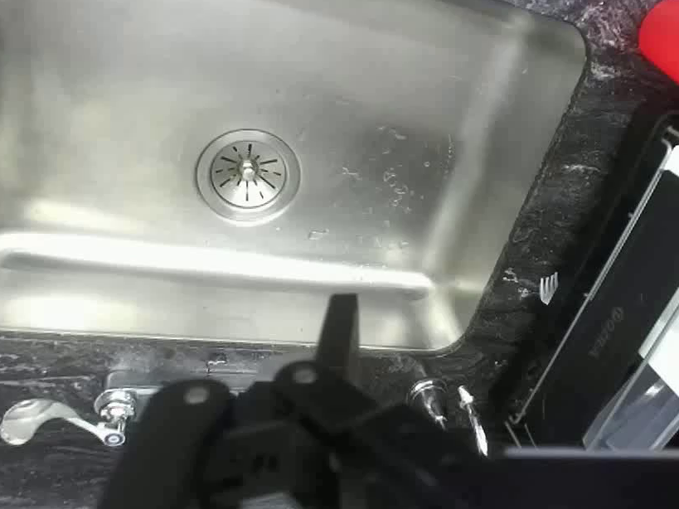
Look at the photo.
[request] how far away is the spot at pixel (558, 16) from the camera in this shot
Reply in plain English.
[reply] It's roughly 514 mm from the lens.
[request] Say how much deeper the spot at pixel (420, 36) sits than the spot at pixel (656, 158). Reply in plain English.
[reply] Close to 98 mm.
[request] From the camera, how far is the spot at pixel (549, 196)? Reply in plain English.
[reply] 621 mm or so.
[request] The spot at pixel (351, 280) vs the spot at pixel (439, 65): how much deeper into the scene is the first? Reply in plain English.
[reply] 139 mm behind.
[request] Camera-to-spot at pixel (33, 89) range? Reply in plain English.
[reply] 633 mm.
